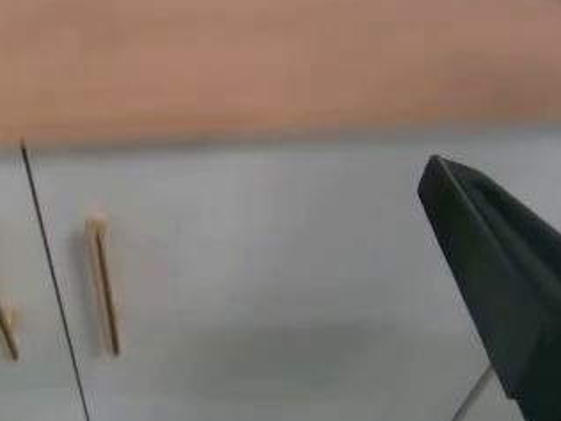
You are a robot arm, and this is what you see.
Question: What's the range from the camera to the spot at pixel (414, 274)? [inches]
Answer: I'd estimate 19.3 inches.

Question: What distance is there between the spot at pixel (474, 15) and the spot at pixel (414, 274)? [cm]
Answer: I'd say 20.0 centimeters.

